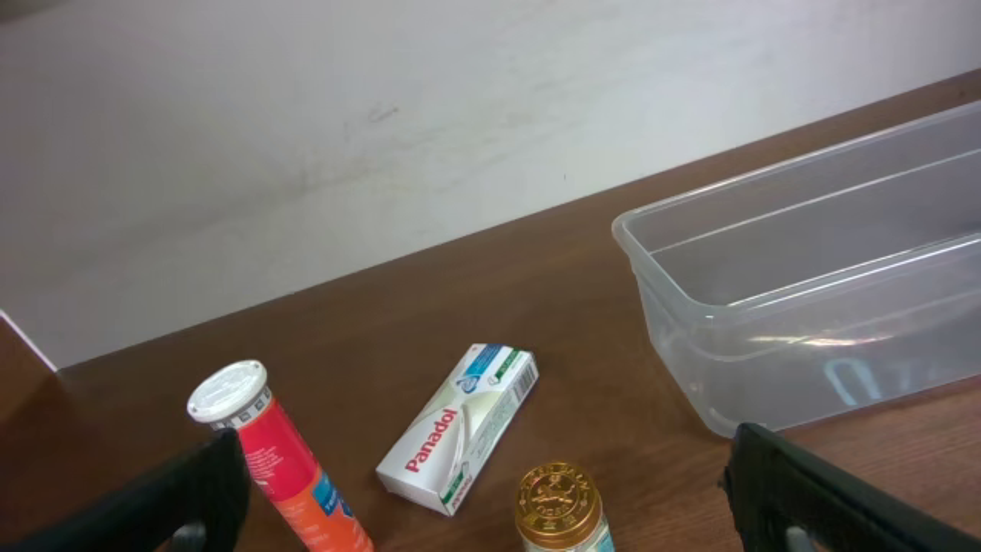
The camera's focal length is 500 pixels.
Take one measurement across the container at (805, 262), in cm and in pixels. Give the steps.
Real size ≈ 15.7 cm
Edge pixels: (794, 159), (869, 404)
Apparent size = √((869 − 794)² + (404 − 159)²) = 256 px
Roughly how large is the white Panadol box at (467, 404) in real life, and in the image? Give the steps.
Real size ≈ 11.7 cm
Edge pixels: (410, 498), (503, 347)
Apparent size = √((503 − 410)² + (498 − 347)²) = 177 px
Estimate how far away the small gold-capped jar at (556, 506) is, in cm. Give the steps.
Real size ≈ 3.7 cm
Edge pixels: (515, 506), (601, 506)
Apparent size = 601 − 515 = 86 px
Depth = focal length × real size / apparent size = 500 × 3.7 / 86 = 21.5 cm
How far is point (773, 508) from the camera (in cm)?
8.1
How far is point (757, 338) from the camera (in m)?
0.231
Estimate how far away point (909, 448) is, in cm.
24.5
